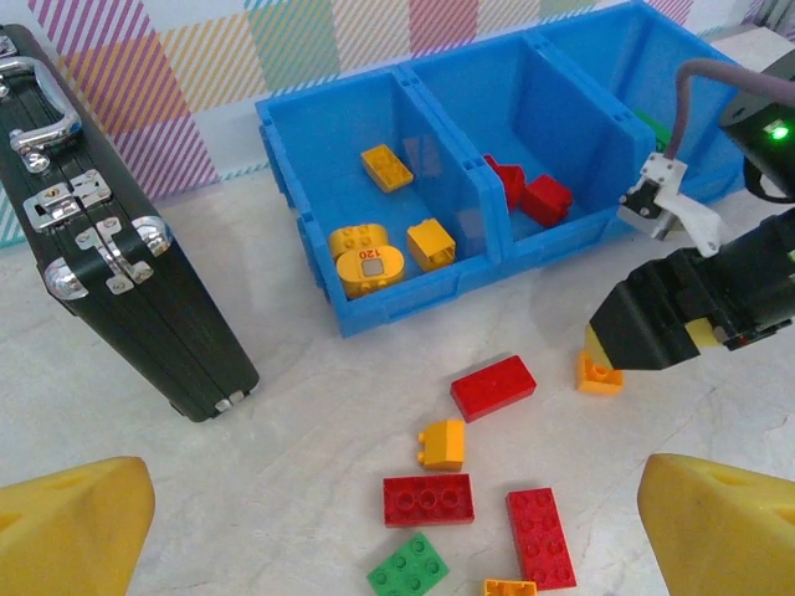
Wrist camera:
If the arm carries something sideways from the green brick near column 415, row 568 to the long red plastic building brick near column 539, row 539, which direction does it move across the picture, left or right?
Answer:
right
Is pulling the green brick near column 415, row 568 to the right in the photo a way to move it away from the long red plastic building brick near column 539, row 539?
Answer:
no
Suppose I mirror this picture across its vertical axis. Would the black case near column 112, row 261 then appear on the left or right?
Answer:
right
